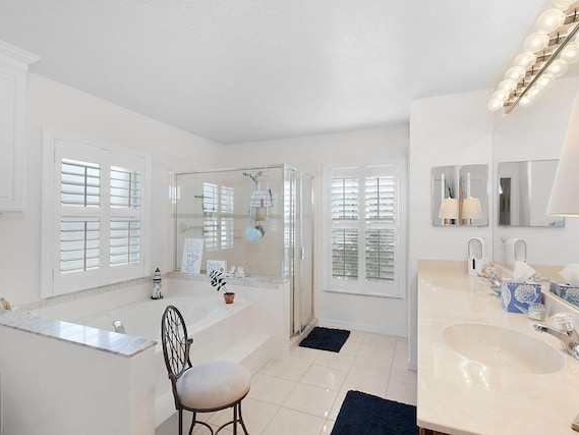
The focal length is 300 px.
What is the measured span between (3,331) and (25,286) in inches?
25.6

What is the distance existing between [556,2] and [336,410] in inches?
105

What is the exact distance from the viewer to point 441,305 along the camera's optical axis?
1639mm

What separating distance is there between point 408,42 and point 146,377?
2360mm

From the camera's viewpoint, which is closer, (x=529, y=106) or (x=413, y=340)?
(x=529, y=106)

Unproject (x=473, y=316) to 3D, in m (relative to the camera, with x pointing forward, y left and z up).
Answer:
(1.47, -0.90, -0.48)

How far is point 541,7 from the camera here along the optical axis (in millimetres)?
1543

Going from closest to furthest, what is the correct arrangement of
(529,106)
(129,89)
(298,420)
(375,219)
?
(529,106)
(298,420)
(129,89)
(375,219)

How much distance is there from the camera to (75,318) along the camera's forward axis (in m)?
2.55

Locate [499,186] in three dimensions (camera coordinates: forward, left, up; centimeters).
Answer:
(224, -156, 23)

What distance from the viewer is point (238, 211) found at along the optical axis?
354 cm

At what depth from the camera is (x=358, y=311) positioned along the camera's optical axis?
3.76 m

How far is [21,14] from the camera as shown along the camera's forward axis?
1.63m

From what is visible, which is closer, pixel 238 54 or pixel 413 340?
pixel 238 54

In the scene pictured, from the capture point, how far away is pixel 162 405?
1.87 metres

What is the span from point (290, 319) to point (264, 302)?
0.39 m

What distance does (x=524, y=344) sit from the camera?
1.24m

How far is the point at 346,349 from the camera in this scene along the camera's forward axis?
10.5ft

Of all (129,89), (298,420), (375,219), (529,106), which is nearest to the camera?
(529,106)

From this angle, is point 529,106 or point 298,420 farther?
point 298,420

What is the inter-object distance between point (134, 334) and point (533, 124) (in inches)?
133

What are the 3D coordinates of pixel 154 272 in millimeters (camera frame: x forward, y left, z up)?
(3311, 1484, -601)

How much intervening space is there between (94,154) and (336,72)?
2.19 m
